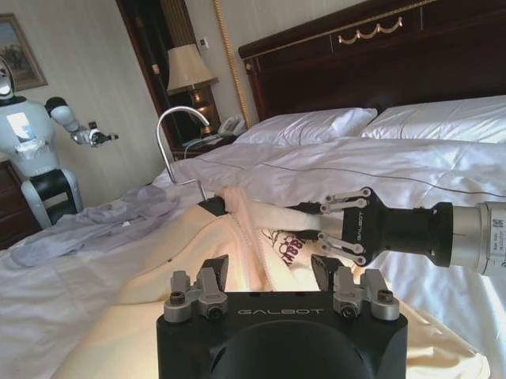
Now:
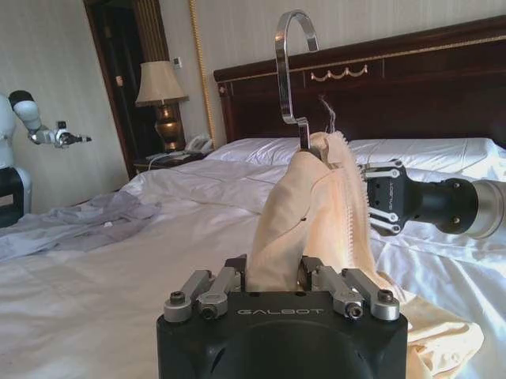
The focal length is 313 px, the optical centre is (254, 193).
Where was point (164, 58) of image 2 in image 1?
[190, 40]
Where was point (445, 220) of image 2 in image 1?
moved
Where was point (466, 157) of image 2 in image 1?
out of view
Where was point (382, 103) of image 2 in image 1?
[422, 60]
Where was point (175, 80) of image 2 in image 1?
[201, 62]
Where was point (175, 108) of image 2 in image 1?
[207, 91]
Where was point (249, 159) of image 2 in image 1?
[277, 139]
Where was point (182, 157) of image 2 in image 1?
[215, 141]
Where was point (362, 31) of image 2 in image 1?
out of view
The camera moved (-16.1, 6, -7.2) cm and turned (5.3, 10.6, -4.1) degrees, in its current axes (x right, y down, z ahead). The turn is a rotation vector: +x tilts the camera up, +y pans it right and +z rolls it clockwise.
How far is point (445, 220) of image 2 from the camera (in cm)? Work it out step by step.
Same point in image 1: it moved, so can't triangulate
Depth by eye ≈ 36.6 cm
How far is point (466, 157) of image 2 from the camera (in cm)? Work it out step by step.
Same point in image 1: out of view, so can't triangulate
Depth by eye ≈ 125.5 cm
